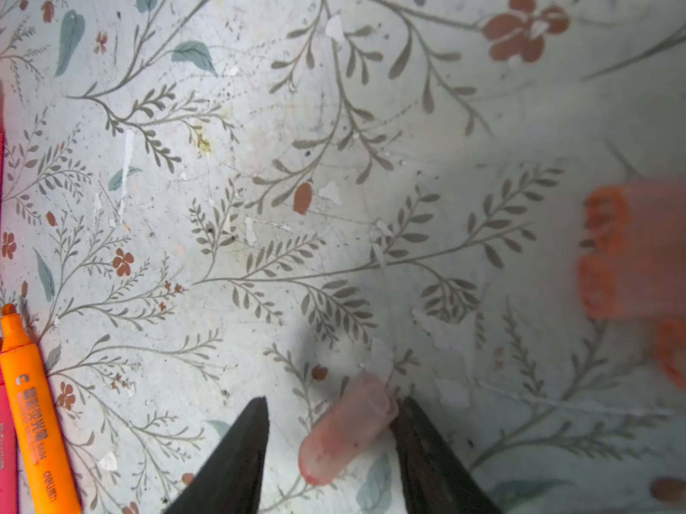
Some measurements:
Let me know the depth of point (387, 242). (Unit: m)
Roughly 0.10 m
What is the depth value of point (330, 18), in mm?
Roughly 98 mm
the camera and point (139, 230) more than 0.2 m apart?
No
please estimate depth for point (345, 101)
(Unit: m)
Roughly 0.10 m
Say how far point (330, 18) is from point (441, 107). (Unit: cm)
Roughly 5 cm
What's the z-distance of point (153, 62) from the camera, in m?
Roughly 0.12 m
